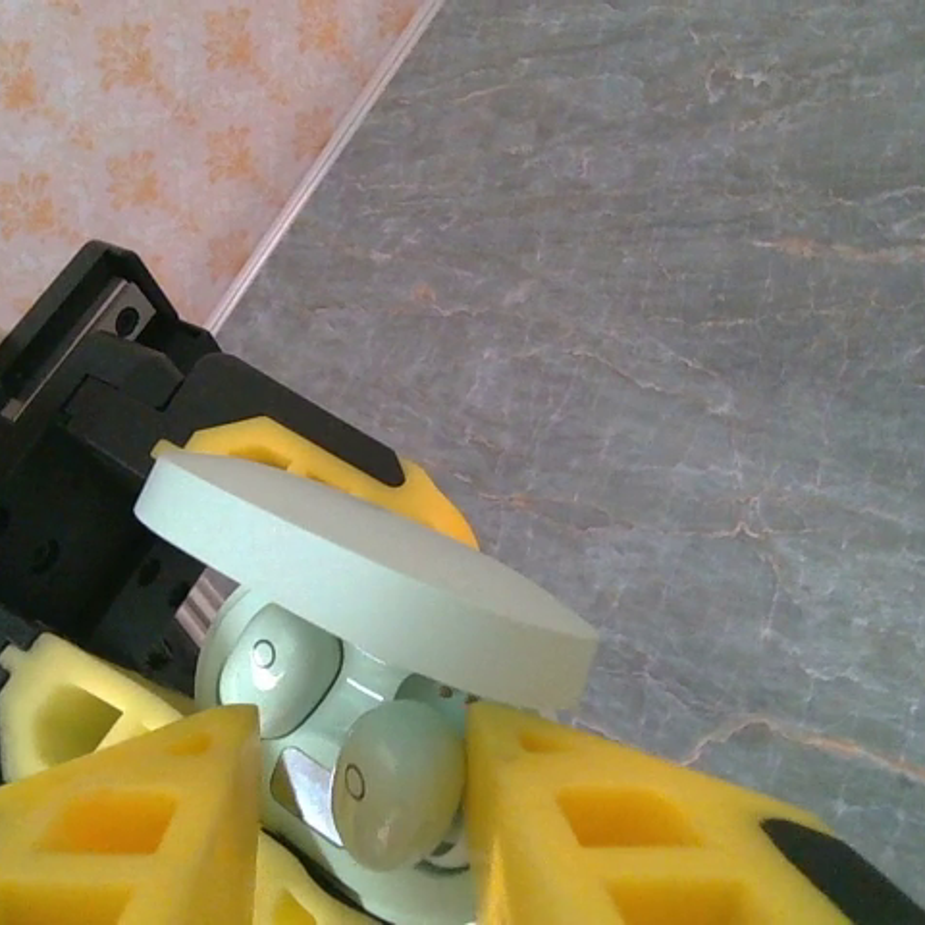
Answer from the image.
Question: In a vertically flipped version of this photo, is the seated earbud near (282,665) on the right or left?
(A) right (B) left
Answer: B

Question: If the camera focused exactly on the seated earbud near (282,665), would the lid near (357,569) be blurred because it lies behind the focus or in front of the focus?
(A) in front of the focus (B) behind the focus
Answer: A

